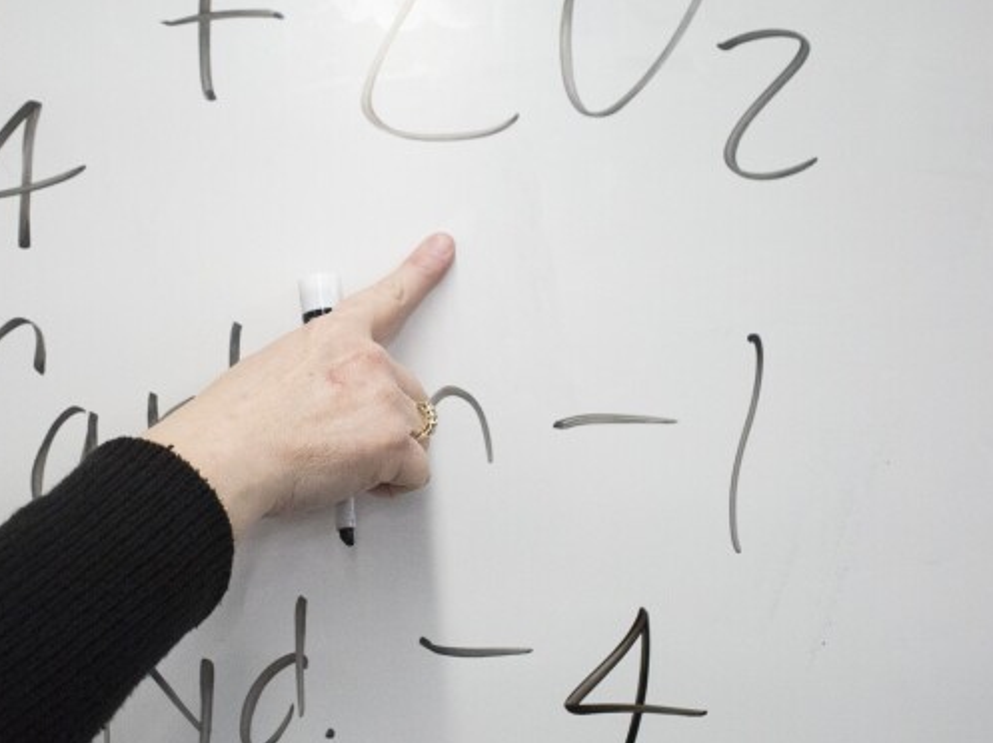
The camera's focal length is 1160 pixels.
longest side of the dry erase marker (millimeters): 122
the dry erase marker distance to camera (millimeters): 518
